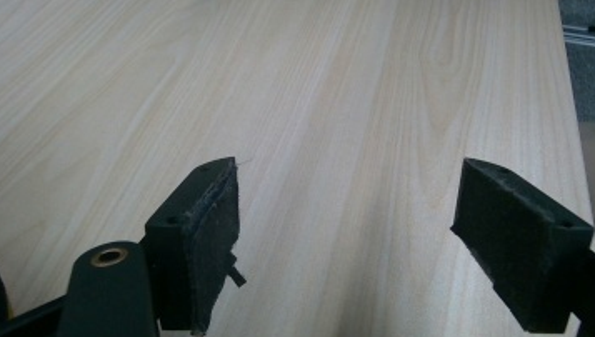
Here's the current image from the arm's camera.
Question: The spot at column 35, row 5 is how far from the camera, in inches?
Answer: roughly 10.5in

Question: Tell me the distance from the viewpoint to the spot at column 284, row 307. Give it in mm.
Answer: roughly 143mm

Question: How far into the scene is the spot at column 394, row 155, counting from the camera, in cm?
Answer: roughly 17.8cm

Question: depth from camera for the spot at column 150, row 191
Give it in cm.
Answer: roughly 17.6cm

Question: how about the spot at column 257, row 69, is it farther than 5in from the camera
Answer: yes

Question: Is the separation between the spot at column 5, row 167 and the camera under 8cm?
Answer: no

